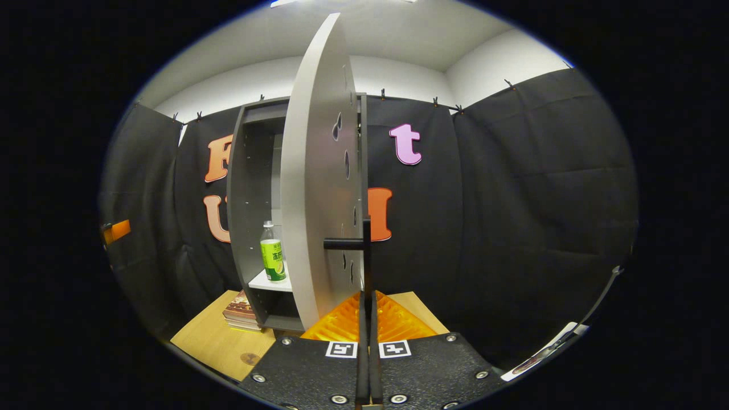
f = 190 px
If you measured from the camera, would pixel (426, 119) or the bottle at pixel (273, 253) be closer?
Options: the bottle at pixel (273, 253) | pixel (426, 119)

the bottle at pixel (273, 253)

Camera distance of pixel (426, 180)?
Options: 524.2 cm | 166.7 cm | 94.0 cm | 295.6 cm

94.0 cm

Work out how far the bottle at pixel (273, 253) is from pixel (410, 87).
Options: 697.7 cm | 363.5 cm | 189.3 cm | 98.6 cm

189.3 cm

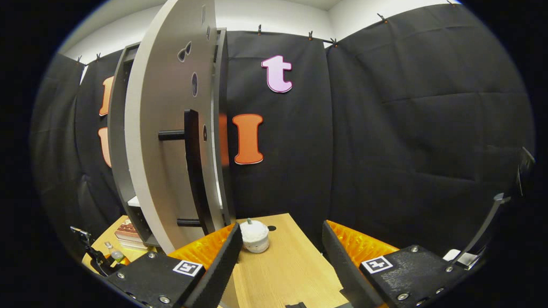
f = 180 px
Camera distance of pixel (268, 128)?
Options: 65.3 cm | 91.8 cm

91.8 cm

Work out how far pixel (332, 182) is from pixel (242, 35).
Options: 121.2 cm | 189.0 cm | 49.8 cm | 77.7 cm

121.2 cm

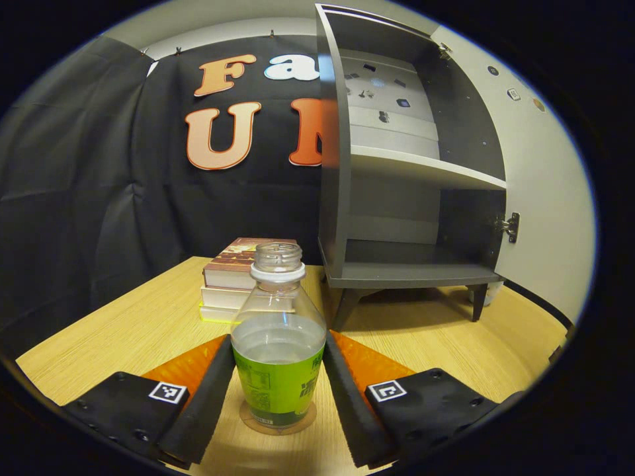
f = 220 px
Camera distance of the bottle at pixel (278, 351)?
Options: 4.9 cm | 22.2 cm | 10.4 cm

10.4 cm

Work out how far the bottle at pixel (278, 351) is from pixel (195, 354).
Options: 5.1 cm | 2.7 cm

5.1 cm

